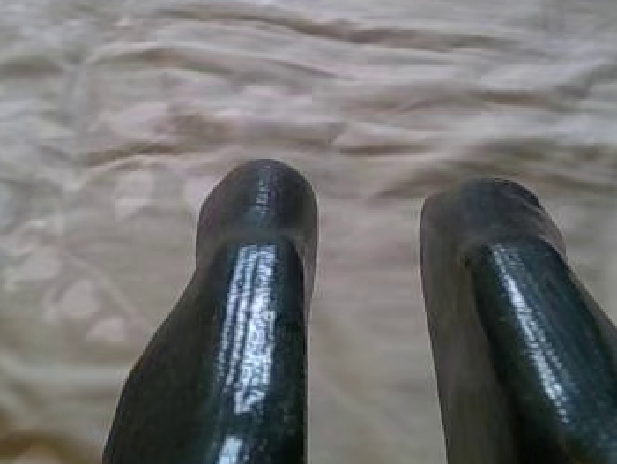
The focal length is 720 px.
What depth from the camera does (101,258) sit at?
32.6 cm

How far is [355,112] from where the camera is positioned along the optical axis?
40.4cm

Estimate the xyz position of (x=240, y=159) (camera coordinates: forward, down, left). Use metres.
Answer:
(0.371, -0.038, 0.037)

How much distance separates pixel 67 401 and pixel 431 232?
228 millimetres

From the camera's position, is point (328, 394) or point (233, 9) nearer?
point (328, 394)

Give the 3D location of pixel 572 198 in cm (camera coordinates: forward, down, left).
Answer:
(37.2, -1.8, -13.9)

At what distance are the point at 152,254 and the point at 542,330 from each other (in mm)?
282

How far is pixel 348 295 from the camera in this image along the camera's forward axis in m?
0.324

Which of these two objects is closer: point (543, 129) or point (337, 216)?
point (337, 216)

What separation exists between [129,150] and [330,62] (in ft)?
0.453

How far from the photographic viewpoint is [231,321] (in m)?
0.066

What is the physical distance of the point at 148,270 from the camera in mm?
324

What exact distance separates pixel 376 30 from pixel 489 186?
1.273 feet

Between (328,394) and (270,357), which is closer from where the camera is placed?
(270,357)

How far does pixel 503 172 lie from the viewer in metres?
0.379

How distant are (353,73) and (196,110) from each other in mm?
100

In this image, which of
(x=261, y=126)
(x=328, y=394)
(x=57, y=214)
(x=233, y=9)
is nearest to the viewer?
(x=328, y=394)

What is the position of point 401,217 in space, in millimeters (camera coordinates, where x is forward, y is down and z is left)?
(356, -7, -46)

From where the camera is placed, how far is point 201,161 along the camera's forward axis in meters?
0.369

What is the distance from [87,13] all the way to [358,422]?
311 millimetres

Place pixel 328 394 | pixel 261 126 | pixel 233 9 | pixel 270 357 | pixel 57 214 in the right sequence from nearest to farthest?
pixel 270 357
pixel 328 394
pixel 57 214
pixel 261 126
pixel 233 9

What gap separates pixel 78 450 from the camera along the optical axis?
0.272m

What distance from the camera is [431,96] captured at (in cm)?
41.8
